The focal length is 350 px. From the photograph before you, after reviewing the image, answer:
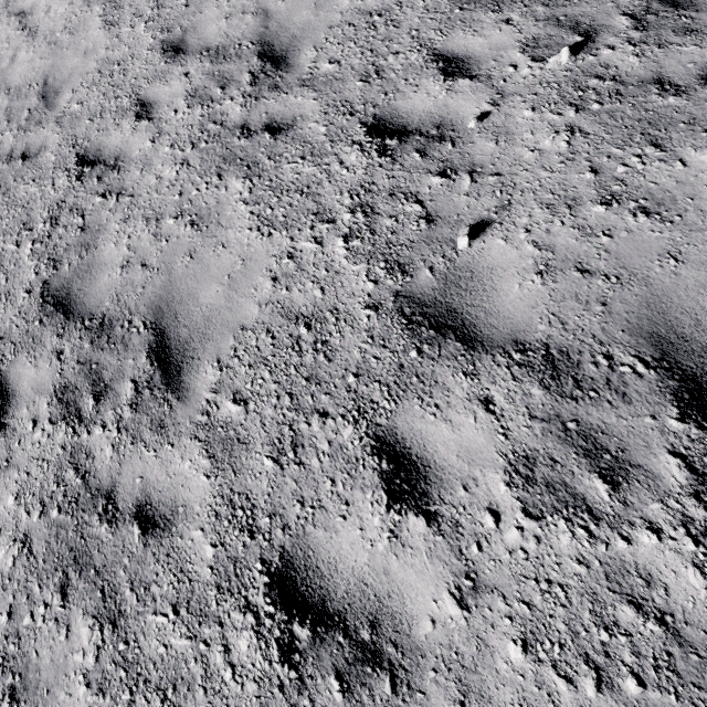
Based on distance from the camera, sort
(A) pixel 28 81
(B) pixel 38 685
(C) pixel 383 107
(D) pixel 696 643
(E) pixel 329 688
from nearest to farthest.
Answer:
(D) pixel 696 643
(E) pixel 329 688
(B) pixel 38 685
(C) pixel 383 107
(A) pixel 28 81

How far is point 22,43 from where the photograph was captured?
6.59 m

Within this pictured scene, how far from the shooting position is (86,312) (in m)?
3.75

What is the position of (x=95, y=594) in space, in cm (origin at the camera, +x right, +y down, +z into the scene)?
(-194, 181, 265)

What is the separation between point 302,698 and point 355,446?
1492 mm

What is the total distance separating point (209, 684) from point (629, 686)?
241 cm

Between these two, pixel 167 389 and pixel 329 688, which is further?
pixel 167 389

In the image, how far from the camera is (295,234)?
11.2 feet

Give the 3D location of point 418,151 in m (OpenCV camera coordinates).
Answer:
(0.62, -1.94, 3.40)

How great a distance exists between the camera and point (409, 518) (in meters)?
2.31

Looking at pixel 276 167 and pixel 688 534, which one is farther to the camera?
pixel 276 167

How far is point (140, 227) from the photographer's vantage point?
4020 millimetres

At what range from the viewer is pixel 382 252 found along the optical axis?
3086 millimetres

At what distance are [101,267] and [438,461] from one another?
4.09 meters

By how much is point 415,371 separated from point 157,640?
2592 millimetres

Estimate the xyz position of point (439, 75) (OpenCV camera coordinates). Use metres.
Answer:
(0.90, -2.92, 3.71)

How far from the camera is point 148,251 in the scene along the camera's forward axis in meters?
3.85

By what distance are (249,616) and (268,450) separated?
1.07 metres

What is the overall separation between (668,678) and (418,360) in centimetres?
211

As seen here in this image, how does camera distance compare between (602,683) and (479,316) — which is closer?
(602,683)

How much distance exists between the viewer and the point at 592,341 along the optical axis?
2.41 m

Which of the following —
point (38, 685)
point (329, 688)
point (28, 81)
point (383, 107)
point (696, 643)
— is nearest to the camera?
point (696, 643)

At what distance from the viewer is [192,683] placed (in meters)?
2.29
